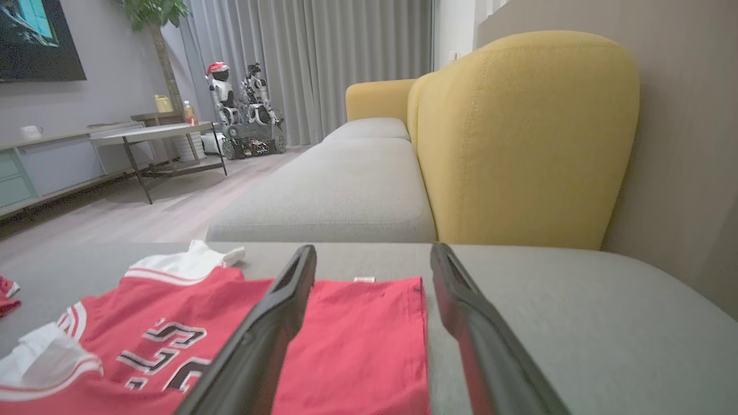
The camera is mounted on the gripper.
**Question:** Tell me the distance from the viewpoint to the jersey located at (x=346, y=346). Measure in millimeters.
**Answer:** Approx. 258 millimeters.

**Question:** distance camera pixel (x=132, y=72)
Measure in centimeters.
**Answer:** Approx. 271.3 centimeters.

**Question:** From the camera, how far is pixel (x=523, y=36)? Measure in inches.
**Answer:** Approx. 18.2 inches.

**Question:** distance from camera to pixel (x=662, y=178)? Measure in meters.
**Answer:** Approx. 0.433 meters.

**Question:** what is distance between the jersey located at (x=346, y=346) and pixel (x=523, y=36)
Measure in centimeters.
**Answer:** Approx. 54.9 centimeters.

